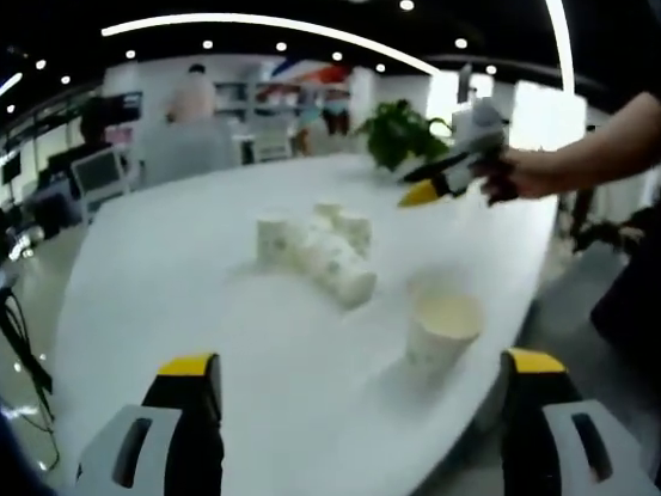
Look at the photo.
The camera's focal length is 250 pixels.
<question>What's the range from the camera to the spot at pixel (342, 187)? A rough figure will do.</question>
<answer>Approx. 83 cm</answer>
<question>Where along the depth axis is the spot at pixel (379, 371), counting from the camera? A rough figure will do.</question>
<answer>Approx. 24 cm</answer>
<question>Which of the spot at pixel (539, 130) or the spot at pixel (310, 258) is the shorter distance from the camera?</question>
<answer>The spot at pixel (310, 258)</answer>
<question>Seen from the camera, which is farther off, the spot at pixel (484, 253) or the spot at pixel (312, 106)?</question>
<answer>The spot at pixel (312, 106)</answer>
